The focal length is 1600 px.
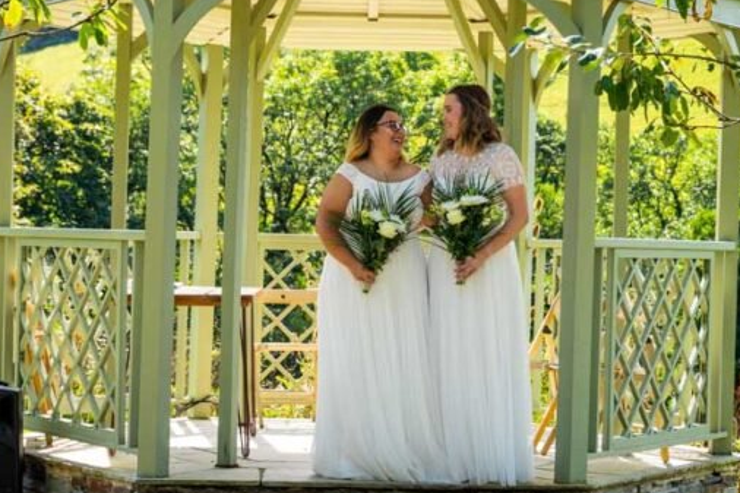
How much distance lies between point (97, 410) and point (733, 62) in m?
4.06

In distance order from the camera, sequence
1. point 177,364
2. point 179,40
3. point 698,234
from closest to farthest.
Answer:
point 179,40 < point 177,364 < point 698,234

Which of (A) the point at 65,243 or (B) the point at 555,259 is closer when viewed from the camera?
(A) the point at 65,243

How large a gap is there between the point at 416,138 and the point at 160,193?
14.4 meters

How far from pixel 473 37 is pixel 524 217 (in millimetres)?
2766

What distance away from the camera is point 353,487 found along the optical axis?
8226mm

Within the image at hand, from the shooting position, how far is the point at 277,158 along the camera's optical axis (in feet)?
68.4

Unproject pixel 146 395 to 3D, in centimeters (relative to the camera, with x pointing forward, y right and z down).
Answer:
(827, -116, 77)

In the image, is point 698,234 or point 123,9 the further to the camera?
point 698,234

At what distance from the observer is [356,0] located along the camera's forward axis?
10582 millimetres

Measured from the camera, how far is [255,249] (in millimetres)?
11446

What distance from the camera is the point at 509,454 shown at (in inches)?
328

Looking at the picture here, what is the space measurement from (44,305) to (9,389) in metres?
0.70

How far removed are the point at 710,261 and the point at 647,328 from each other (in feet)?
2.60

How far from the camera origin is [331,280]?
27.6ft

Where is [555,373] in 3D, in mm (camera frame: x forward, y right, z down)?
(10375, 1198, 823)

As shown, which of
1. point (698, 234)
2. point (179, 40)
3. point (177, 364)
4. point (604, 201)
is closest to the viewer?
point (179, 40)

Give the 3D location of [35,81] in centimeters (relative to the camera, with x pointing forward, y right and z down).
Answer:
(2785, -585, -289)

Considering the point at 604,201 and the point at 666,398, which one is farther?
the point at 604,201

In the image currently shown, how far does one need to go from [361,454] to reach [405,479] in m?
0.26

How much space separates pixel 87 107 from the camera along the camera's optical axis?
32078mm

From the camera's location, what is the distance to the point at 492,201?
8232 millimetres

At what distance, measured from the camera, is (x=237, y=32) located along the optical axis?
942cm
